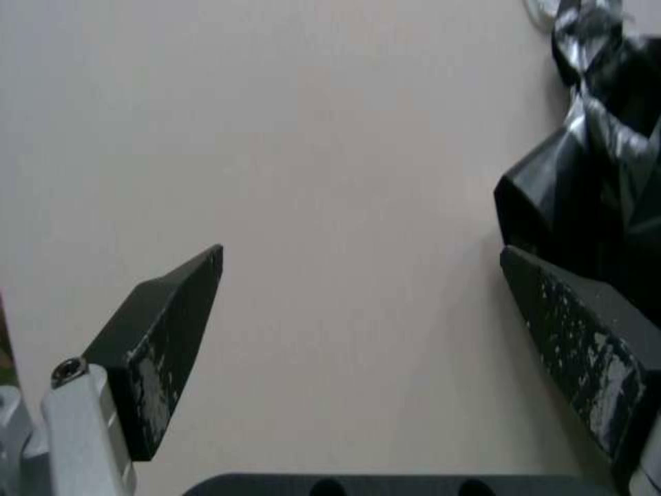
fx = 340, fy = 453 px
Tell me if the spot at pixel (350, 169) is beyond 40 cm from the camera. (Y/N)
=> N
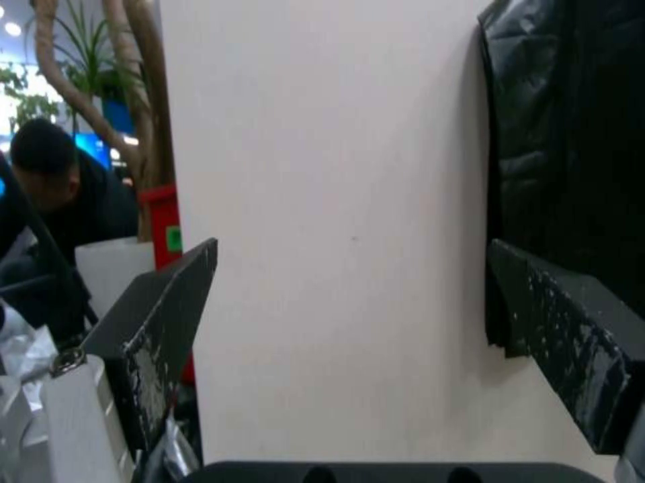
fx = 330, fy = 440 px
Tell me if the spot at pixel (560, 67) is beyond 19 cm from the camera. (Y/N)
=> Y
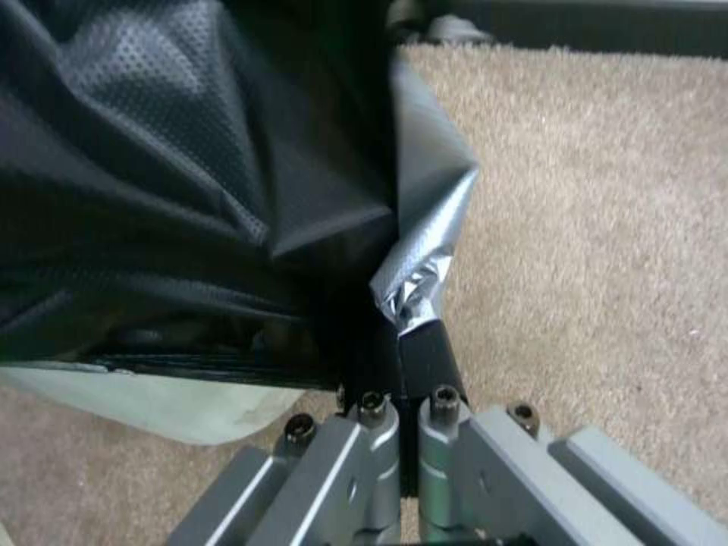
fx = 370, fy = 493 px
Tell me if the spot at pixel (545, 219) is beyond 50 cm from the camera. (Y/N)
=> N
